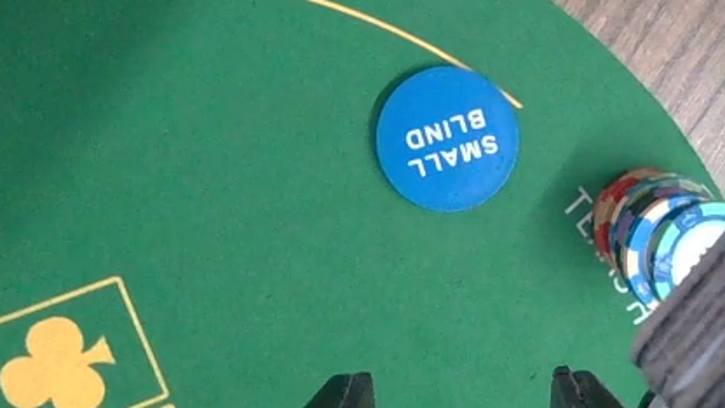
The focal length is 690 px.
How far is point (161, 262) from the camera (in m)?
0.218
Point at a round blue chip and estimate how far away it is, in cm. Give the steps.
Position in the image: (447, 129)
Edge pixels: (396, 88), (497, 189)
Size in pixels = sqrt((497 - 396)**2 + (189 - 88)**2) = 143 px
Physical size ~ 4.9 cm
Depth = focal length * physical size / size in pixels = 690 * 4.9 / 143 = 23.6 cm
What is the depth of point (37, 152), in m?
0.208
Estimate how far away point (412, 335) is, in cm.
23.7
